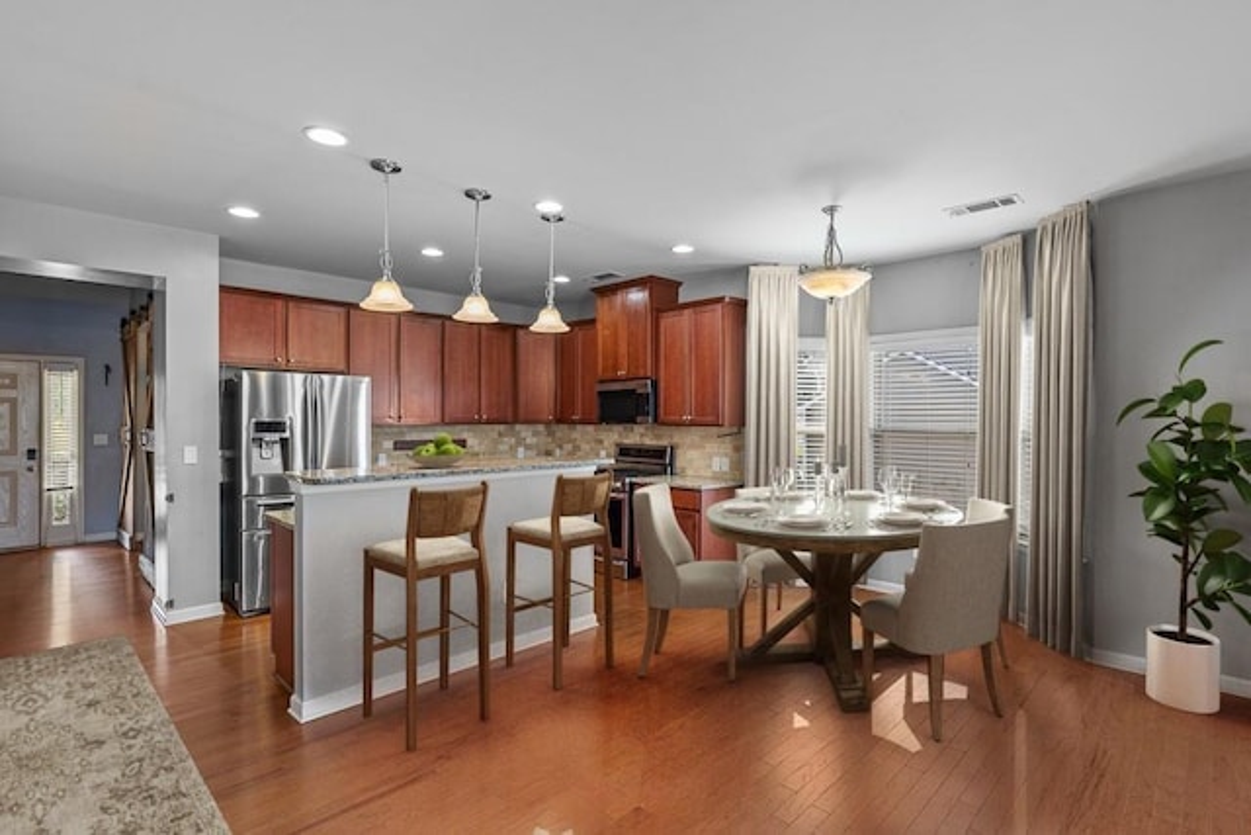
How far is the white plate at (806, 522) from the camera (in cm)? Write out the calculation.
Edge pixels: (778, 521), (829, 521)
Actual size ~ 25.3 cm
Size in the image = 829 - 778 = 51 px
Focal length ~ 650 px
Depth = focal length * actual size / size in the image = 650 * 25.3 / 51 = 322.5 cm
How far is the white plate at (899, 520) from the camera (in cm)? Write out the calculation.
Edge pixels: (879, 518), (927, 518)
Actual size ~ 24.2 cm
Size in the image = 927 - 879 = 48 px
Depth = focal length * actual size / size in the image = 650 * 24.2 / 48 = 327.7 cm
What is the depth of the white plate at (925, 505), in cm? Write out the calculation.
Edge pixels: (904, 504), (946, 506)
Actual size ~ 24.6 cm
Size in the image = sqrt((946 - 904)**2 + (506 - 504)**2) = 42 px
Depth = focal length * actual size / size in the image = 650 * 24.6 / 42 = 380.7 cm
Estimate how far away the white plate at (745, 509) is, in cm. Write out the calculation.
Edge pixels: (723, 509), (767, 509)
Actual size ~ 25.0 cm
Size in the image = 767 - 723 = 44 px
Depth = focal length * actual size / size in the image = 650 * 25.0 / 44 = 369.3 cm
